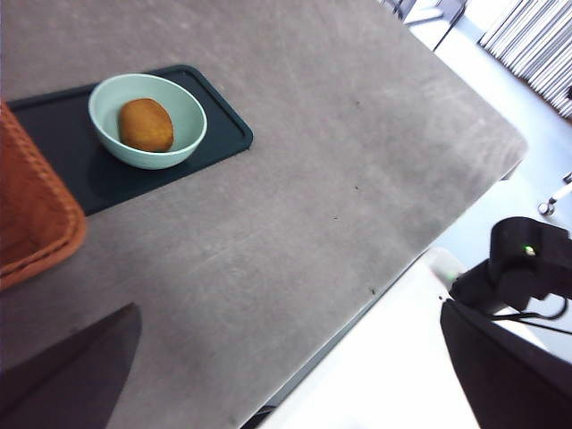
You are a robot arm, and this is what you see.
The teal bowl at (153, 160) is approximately 12 centimetres in width.
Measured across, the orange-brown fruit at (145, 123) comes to 6 centimetres.
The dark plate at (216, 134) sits 54 centimetres from the camera.
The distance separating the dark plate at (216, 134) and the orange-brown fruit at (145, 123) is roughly 11 centimetres.
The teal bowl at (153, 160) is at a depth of 44 centimetres.
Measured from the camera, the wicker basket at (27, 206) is 36 centimetres away.
